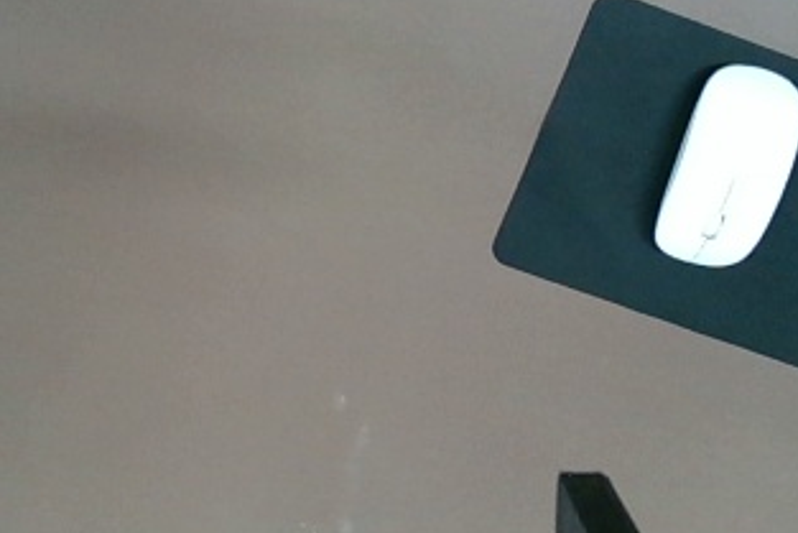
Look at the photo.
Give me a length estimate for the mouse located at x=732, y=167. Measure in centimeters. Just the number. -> 11.1
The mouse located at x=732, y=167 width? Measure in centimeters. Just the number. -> 6.0
